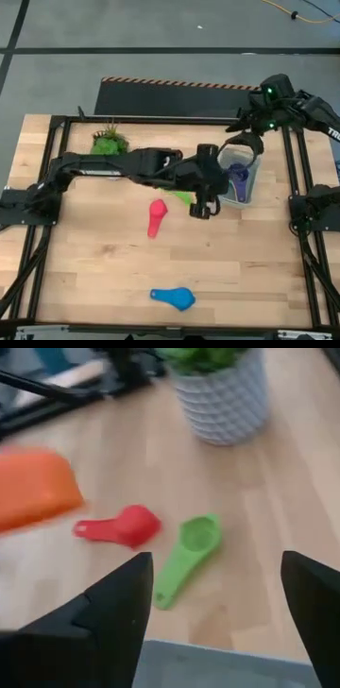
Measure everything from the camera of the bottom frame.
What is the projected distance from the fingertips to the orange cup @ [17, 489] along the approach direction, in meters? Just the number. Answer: 0.080
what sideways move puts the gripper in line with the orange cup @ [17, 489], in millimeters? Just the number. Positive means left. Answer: 115
